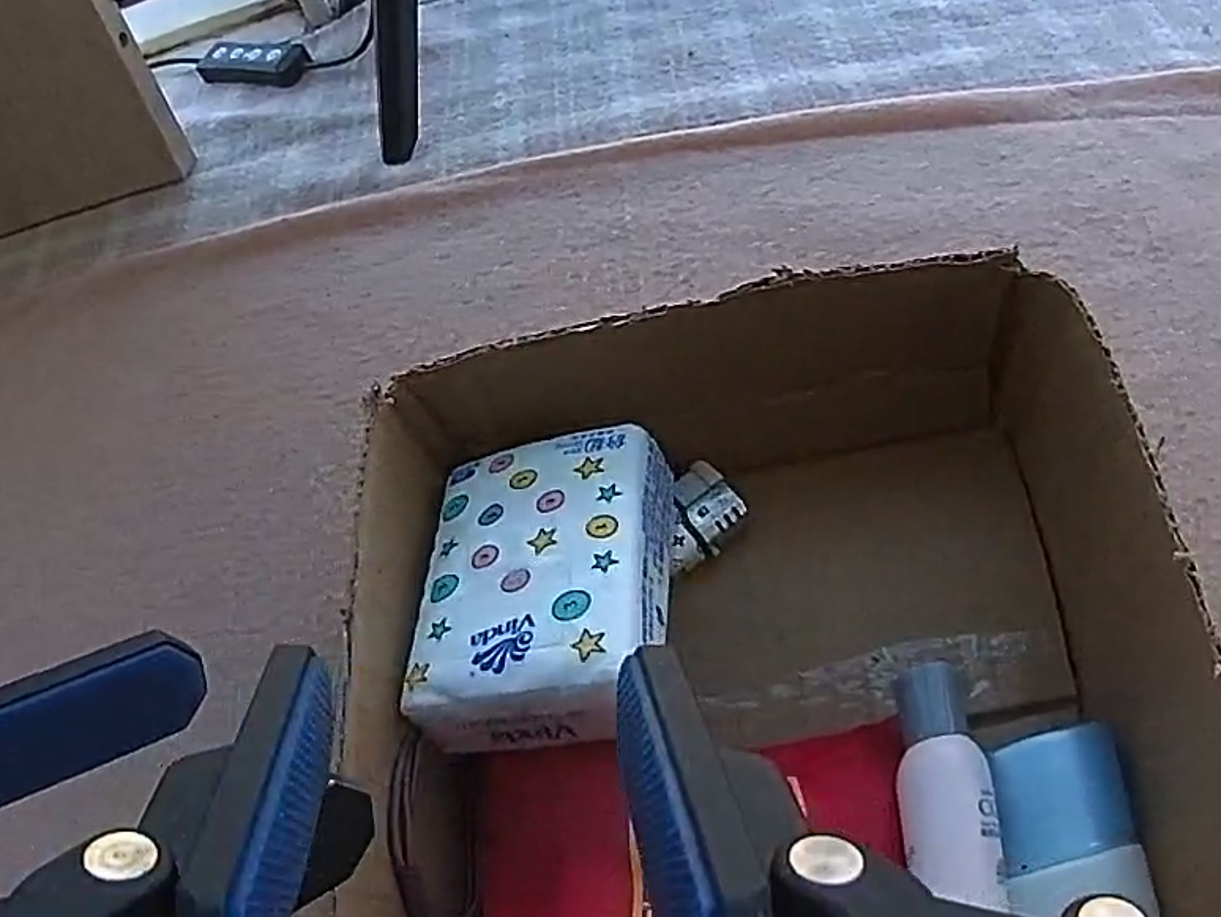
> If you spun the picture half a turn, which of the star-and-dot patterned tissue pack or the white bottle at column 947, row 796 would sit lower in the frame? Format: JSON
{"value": "the star-and-dot patterned tissue pack"}
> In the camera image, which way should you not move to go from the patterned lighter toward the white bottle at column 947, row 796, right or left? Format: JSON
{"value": "left"}
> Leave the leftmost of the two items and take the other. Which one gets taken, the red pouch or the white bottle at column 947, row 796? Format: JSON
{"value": "the white bottle"}
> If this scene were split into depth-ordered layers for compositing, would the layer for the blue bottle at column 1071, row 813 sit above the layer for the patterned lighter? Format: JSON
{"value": "yes"}
